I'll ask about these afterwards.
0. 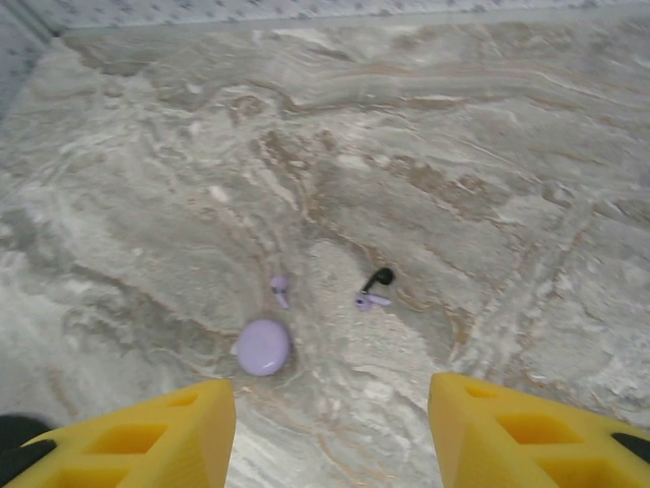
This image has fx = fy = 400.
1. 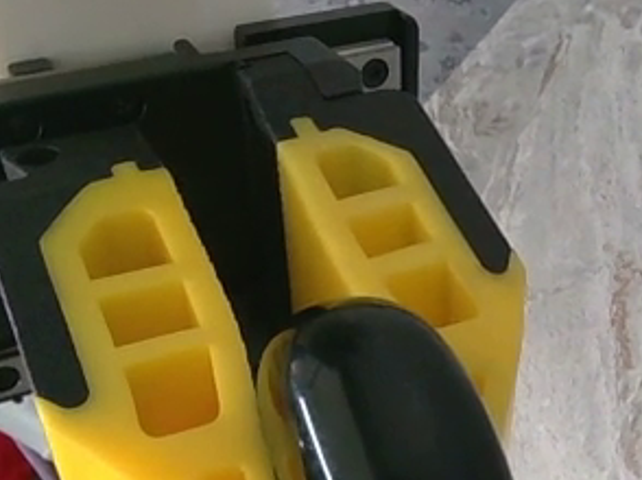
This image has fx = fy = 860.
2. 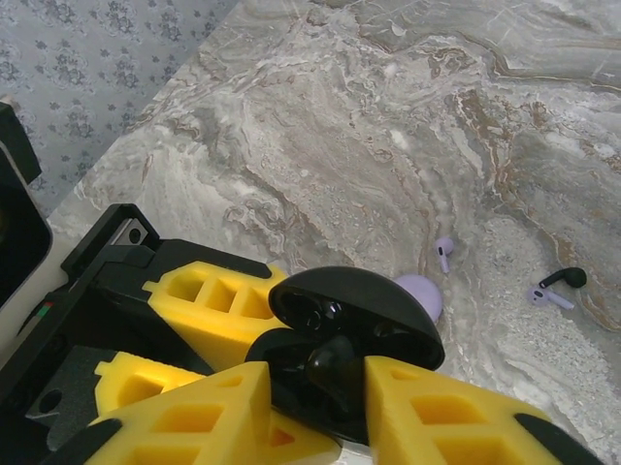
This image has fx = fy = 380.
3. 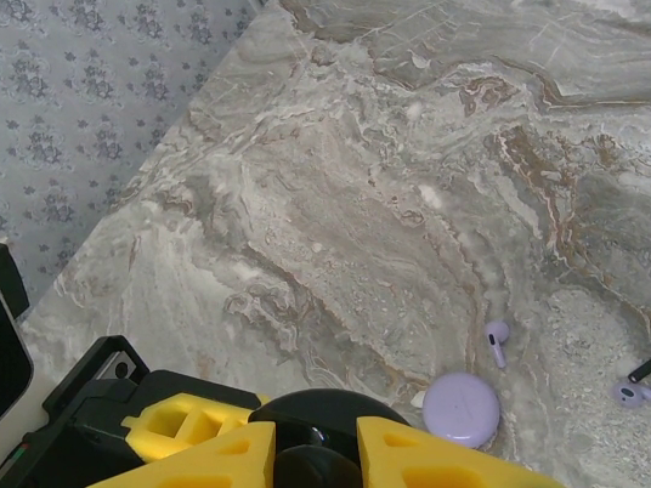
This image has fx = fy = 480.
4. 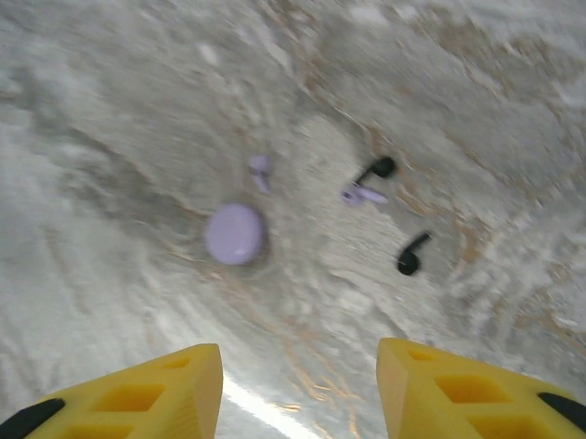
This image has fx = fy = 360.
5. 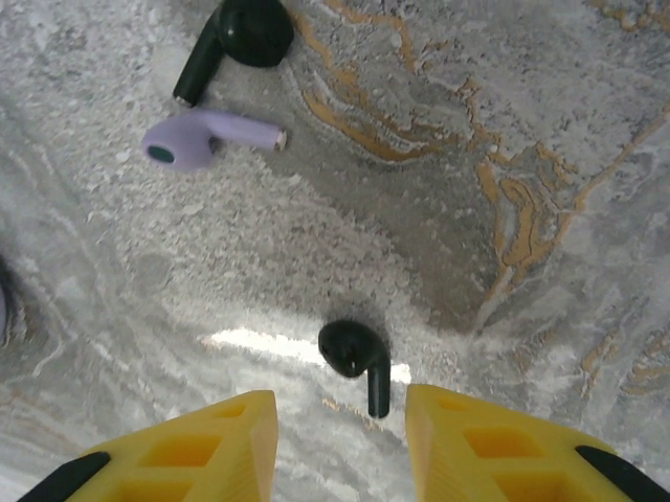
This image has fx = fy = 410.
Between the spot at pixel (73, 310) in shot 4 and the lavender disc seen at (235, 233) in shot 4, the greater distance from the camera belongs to the spot at pixel (73, 310) in shot 4.
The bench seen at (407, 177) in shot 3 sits 44.7 centimeters from the camera.
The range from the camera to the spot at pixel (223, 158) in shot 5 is 10.4 centimeters.
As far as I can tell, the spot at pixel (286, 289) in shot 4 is 27.8 centimeters from the camera.
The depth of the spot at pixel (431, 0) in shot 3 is 55.8 centimeters.
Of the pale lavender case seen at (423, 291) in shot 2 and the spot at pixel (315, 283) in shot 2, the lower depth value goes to the spot at pixel (315, 283) in shot 2.
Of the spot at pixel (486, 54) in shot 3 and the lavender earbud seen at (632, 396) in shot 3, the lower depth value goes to the lavender earbud seen at (632, 396) in shot 3.
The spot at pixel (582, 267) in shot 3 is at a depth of 33.6 centimeters.
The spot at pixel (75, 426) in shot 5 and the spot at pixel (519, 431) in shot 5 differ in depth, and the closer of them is the spot at pixel (519, 431) in shot 5.
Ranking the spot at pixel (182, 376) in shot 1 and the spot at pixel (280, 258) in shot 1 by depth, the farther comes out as the spot at pixel (280, 258) in shot 1.
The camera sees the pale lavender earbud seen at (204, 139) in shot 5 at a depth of 9.7 centimeters.
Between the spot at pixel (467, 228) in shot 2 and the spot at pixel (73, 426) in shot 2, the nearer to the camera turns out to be the spot at pixel (73, 426) in shot 2.
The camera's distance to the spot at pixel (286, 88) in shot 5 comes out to 9.7 centimeters.
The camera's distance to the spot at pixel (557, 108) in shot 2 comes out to 36.8 centimeters.
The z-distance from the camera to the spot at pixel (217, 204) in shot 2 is 47.6 centimeters.
